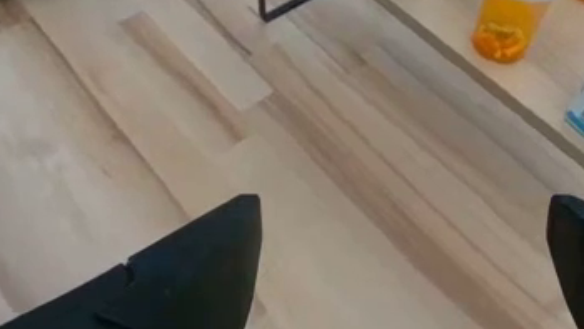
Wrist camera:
Query: The spot at (407, 281): less than 20 cm from camera?
Result: no
Query: The spot at (568, 288): less than 6 cm from camera?
Result: no
Query: The spot at (526, 286): less than 32 cm from camera?
Result: no
